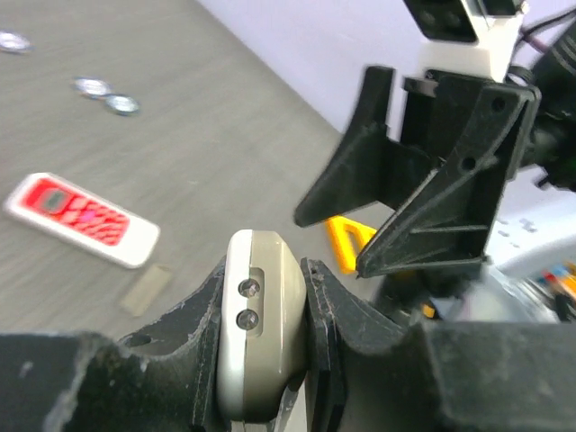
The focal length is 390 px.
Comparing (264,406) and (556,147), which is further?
(556,147)

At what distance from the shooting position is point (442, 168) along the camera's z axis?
21.2cm

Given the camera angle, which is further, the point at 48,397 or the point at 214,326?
the point at 214,326

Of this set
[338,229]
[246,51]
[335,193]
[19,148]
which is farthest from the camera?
[246,51]

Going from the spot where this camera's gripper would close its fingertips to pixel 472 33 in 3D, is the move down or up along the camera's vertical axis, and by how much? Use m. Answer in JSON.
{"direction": "up", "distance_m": 0.123}

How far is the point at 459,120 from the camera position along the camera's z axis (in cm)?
23.2

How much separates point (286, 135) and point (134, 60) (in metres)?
0.268

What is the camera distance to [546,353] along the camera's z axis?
3.3 centimetres

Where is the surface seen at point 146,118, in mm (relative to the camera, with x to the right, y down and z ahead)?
(-193, -133, 523)

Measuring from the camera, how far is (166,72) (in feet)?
1.959

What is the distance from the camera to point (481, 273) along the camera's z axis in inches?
19.45

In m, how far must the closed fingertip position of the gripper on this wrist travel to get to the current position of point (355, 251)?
0.470

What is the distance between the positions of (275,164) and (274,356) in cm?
55.2

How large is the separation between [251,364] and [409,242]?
155 mm

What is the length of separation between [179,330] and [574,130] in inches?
12.69

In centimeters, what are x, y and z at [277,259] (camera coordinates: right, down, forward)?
(-0.3, 1.1, 9.8)

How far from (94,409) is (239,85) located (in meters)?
0.704

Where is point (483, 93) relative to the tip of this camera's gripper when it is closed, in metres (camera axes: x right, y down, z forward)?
(0.107, -0.083, 0.053)

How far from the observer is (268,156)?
0.627m

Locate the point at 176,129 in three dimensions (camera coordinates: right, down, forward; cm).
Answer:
(-15.7, -12.2, 54.4)

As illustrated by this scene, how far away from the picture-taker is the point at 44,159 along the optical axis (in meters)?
0.410

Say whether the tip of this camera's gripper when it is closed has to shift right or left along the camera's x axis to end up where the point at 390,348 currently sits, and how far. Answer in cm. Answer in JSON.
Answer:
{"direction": "right", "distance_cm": 1.7}

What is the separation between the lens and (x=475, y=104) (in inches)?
8.15

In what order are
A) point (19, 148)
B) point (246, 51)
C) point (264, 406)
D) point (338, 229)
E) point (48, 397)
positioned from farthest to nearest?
point (246, 51), point (338, 229), point (19, 148), point (264, 406), point (48, 397)

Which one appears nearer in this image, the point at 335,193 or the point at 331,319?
the point at 331,319

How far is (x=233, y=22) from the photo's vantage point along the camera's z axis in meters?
0.781

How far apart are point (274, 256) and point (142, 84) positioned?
1.775 feet
